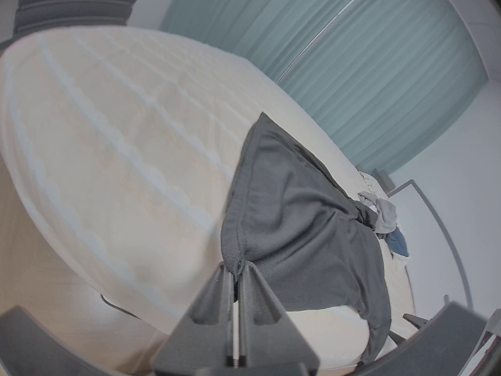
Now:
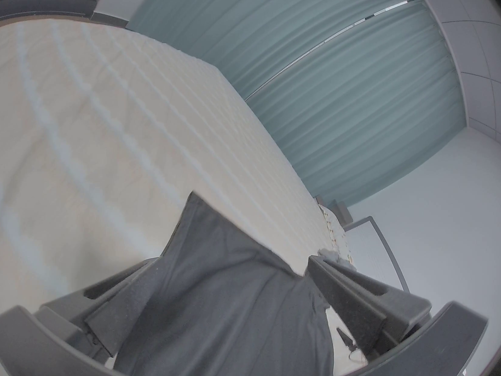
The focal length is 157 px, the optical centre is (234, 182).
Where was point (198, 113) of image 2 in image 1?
[246, 83]
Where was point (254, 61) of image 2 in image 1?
[276, 49]
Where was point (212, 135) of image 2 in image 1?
[258, 94]
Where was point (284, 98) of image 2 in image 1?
[309, 76]
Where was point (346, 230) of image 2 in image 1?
[389, 195]
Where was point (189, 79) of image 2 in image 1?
[232, 66]
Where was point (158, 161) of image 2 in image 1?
[236, 95]
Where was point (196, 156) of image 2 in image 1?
[253, 100]
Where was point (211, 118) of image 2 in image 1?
[255, 87]
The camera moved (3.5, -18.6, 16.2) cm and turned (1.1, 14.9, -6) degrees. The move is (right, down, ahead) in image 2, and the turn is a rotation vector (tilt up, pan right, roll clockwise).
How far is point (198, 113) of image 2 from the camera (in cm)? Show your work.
Same point in image 1: (246, 83)
Lens distortion: too large to triangulate
Depth ~ 36.4 cm
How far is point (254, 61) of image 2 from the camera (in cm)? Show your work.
Same point in image 1: (276, 49)
Lens distortion: too large to triangulate
Depth ~ 111.4 cm
